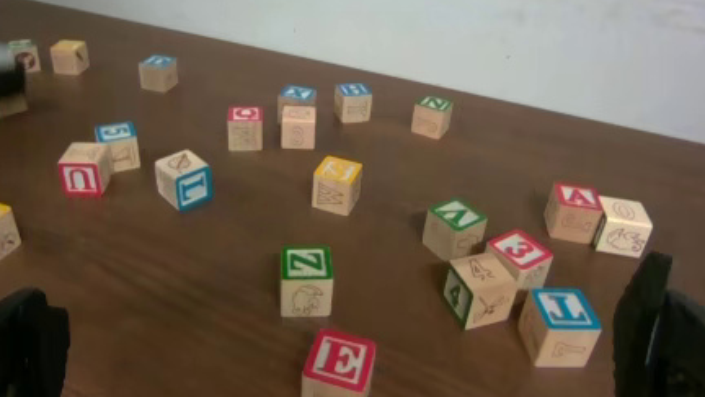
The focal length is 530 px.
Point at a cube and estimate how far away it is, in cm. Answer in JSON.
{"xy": [560, 327], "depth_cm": 28.3}
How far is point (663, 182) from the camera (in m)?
0.47
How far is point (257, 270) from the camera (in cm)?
35.3
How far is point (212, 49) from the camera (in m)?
0.71
